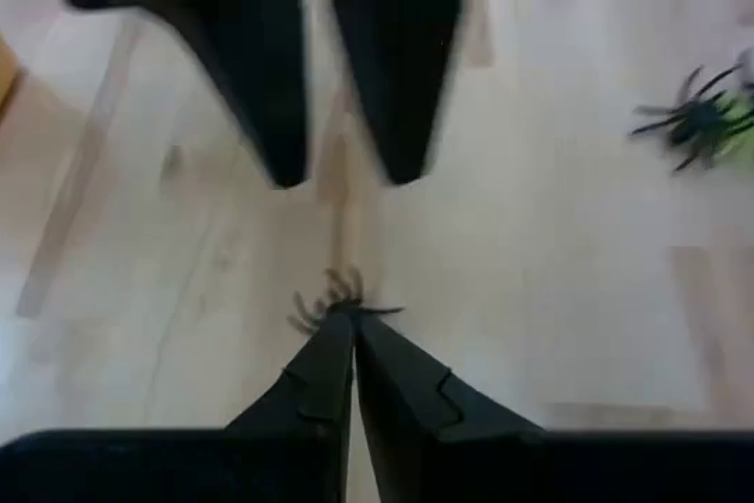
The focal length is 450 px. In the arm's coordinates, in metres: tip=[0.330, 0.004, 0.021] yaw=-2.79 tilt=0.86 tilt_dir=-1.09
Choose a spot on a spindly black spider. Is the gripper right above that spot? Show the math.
Spindly black spider: pixel (334, 296)
Going straight down, the gripper lands at: (361, 366)
Offset right in the picture ≈ -0.008 m
Offset up in the picture ≈ 0.023 m
Picture right, in the arm's axes = (cos(yaw), sin(yaw)) = (cos(-2.79), sin(-2.79)) = (-0.939, -0.344)
Picture up, in the arm's axes = (-sin(yaw), cos(yaw)) = (0.344, -0.939)
Move = offset right × picture right + offset up × picture up = -0.008 × (-0.939, -0.344) + 0.023 × (0.344, -0.939) = (0.015, -0.019) m
Goal = tip + move = (0.330, 0.004) + (0.015, -0.019) = (0.345, -0.015) m
Length of the move = √(0.015² + (-0.019)²) = 0.024 m
Lined up (within 0.02 m)? 0.024 ≥ 0.02, so no
